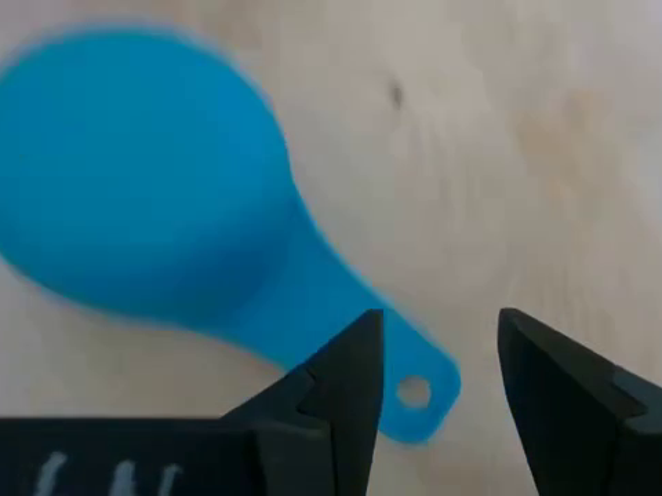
Query: Which horizontal and vertical shift centers the end effector on the light blue cup, in meters?
Result: Left by 0.061 meters and up by 0.036 meters
Query: Compute the depth of the light blue cup in camera coordinates. In meters, please.
Result: About 0.084 meters
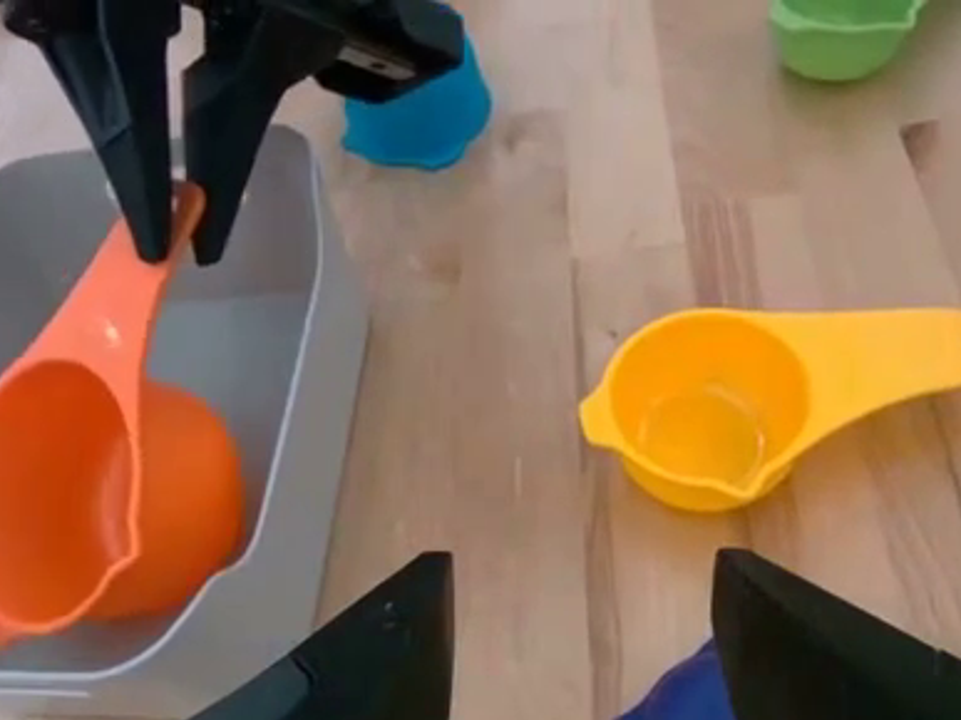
Query: Which horizontal and vertical shift centers the end effector on the blue cup @ (413,132), in meters?
Result: Left by 0.055 meters and up by 0.069 meters
Query: Compute the depth of the blue cup @ (413,132) in camera coordinates. In meters, please.
Result: About 0.363 meters
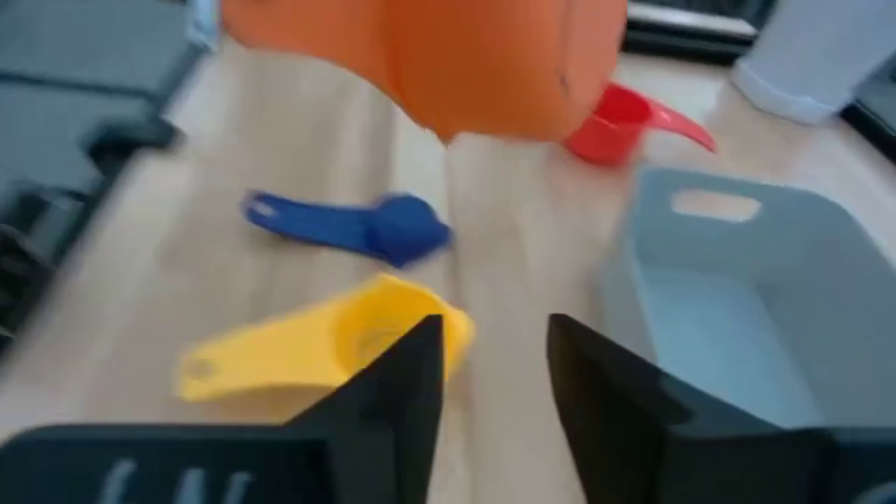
Query: Which horizontal and vertical shift centers the end effector on the red measuring cup, in meters?
Result: Right by 0.118 meters and up by 0.012 meters
Query: Compute the depth of the pale grey basket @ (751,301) in camera coordinates. In meters, please.
Result: About 0.313 meters
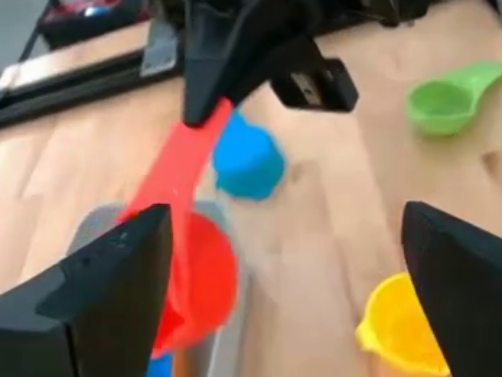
Query: Which horizontal and vertical shift centers the end effector on the red measuring cup @ (202,275), in meters?
Result: Left by 0.031 meters and down by 0.078 meters
Query: Compute the depth of the red measuring cup @ (202,275) in camera coordinates. In meters, please.
Result: About 0.226 meters
